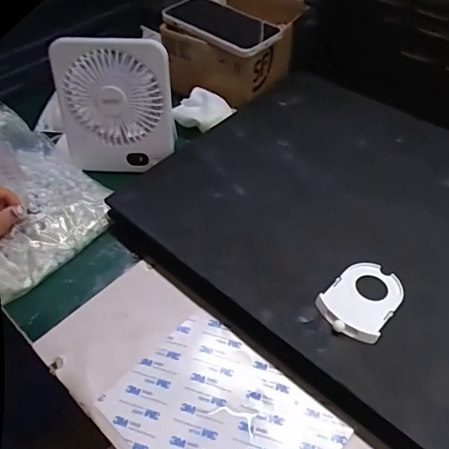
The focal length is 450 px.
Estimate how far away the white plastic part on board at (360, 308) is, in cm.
40.3
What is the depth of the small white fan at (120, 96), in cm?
55.0
